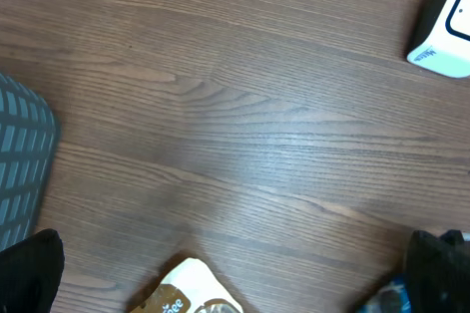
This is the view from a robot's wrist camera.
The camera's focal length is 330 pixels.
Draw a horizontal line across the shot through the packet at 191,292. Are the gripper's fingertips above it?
Yes.
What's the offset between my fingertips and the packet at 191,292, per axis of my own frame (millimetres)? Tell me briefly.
Go 47 millimetres left, 277 millimetres down and 200 millimetres forward.
